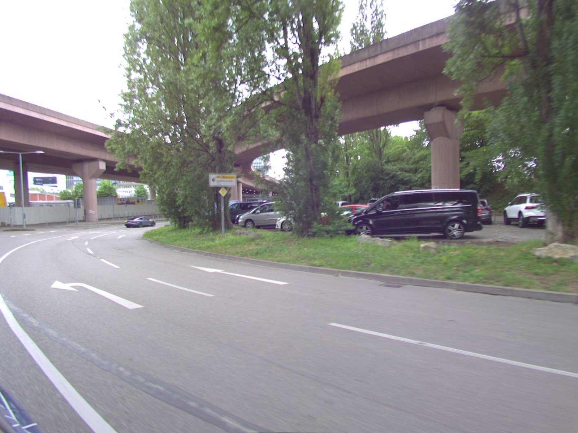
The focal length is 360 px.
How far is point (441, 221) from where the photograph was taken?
1379 cm

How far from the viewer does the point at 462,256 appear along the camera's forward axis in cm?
989

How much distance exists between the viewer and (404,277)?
331 inches

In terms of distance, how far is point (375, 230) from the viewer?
47.8ft

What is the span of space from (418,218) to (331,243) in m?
3.56

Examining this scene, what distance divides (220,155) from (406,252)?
12.9m

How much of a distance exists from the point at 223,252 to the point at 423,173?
30.8m

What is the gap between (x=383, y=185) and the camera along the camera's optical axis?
4467cm

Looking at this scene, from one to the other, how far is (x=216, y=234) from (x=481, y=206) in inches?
547

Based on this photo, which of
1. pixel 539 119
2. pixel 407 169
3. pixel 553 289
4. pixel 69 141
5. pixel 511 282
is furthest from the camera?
pixel 69 141

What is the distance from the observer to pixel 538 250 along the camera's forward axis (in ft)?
29.0

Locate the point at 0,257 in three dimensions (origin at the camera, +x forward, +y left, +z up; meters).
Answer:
(14.82, 11.95, -1.64)

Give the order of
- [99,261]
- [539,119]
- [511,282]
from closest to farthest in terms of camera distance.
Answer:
[511,282]
[539,119]
[99,261]

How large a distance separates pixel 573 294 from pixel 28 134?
56898 mm

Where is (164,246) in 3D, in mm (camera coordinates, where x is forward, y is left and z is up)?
(19491, 6763, -1615)

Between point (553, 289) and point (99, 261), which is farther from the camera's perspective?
point (99, 261)

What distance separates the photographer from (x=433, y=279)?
316 inches

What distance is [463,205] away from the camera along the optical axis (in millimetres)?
13652

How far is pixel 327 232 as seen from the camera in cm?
1456

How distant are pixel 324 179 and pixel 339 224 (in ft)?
6.11

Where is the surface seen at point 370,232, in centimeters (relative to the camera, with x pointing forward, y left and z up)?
(1456, -329, -62)

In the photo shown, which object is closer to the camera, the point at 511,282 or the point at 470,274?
the point at 511,282
